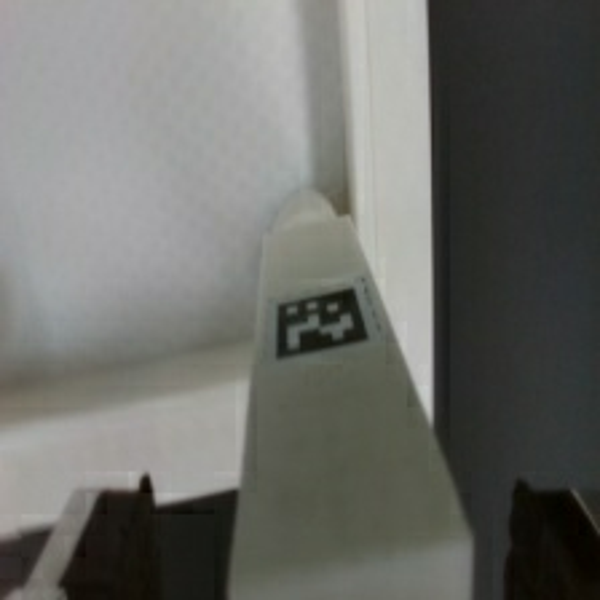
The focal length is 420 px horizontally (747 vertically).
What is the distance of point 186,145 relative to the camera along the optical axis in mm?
177

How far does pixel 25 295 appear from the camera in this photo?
0.604 feet

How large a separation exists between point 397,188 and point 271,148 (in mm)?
54

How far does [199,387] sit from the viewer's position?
0.173m

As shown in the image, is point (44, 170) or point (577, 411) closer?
point (44, 170)

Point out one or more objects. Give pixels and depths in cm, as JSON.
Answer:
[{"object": "leg", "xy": [336, 376], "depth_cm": 8.4}]

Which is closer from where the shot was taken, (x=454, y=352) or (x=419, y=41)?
(x=419, y=41)

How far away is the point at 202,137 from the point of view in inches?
6.96

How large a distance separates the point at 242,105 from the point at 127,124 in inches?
1.86

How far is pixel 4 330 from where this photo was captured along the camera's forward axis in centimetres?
18.6

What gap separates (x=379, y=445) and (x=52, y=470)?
0.509ft

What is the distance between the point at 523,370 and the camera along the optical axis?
0.204 m

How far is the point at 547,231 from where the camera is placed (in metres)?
0.193

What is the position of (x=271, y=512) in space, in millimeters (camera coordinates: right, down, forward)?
(-5, 18, 63)

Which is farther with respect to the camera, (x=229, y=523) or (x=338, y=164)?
(x=229, y=523)

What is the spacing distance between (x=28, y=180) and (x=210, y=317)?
8.0 cm

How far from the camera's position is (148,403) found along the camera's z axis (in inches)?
6.70

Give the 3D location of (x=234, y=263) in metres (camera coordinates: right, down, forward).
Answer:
(-0.031, -0.008, 0.186)
